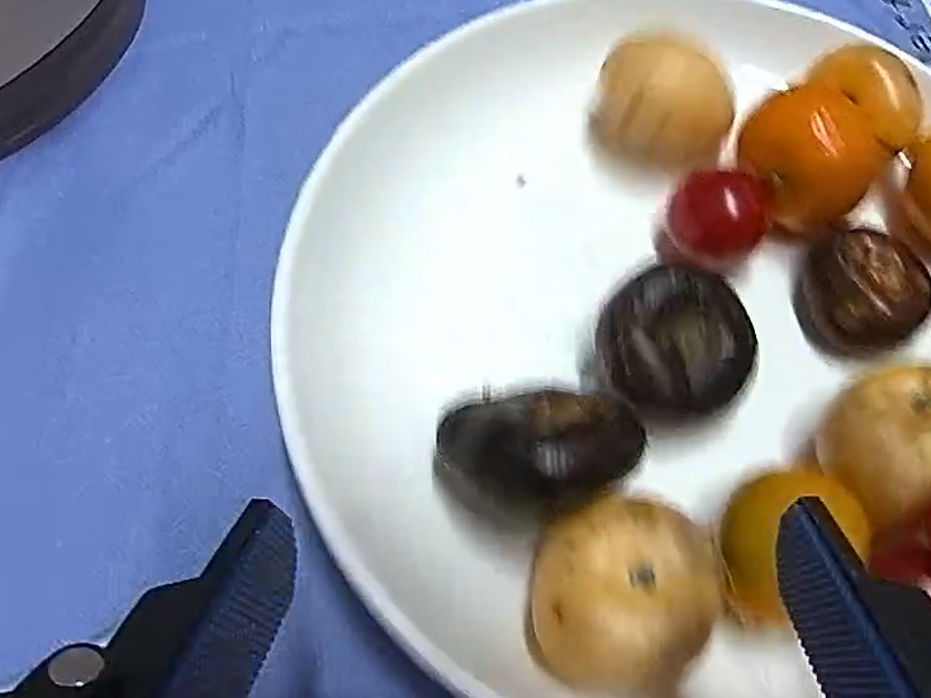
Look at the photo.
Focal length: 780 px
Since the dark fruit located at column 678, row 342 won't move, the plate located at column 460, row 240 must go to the right in the image to meet it.
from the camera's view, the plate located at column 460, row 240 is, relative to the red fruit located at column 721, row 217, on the left.
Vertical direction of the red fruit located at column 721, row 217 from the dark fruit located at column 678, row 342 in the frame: up
